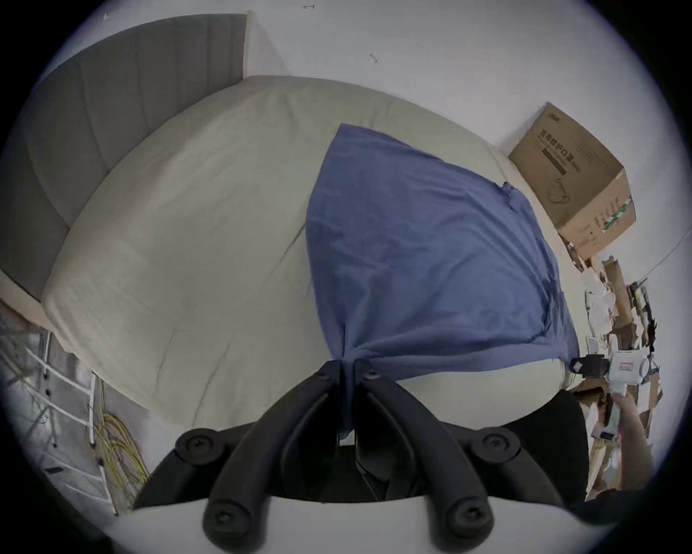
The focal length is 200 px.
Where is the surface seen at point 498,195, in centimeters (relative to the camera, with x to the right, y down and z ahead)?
(38.8, -21.1, 40.0)

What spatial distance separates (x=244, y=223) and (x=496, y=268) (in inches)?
14.68

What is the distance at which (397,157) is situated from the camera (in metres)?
0.352

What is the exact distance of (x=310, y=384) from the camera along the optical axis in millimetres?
82

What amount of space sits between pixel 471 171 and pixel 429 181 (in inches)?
7.92

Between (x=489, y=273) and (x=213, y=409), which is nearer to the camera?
(x=213, y=409)

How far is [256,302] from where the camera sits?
184 mm

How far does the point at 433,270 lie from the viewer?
241 mm

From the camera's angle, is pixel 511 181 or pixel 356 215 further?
pixel 511 181

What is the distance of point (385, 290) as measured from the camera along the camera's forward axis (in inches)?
8.32

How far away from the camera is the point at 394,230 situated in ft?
0.837

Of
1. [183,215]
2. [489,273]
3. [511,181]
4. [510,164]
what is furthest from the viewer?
[510,164]

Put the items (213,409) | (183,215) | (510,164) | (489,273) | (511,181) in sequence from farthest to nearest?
(510,164) → (511,181) → (489,273) → (183,215) → (213,409)

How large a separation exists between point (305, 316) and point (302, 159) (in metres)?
0.252

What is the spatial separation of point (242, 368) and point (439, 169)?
0.478m

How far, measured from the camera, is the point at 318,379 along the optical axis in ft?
0.284

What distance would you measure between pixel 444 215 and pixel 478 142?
0.818 metres

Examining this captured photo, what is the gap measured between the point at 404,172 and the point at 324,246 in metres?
0.227

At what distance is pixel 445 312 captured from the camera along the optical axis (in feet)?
0.701

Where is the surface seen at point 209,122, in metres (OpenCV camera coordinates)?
(-0.321, -0.364, 0.315)

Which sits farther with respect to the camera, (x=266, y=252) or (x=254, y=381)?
(x=266, y=252)

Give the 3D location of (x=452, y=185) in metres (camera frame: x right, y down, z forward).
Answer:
(0.210, -0.183, 0.345)

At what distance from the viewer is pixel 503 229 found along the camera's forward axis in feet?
1.009
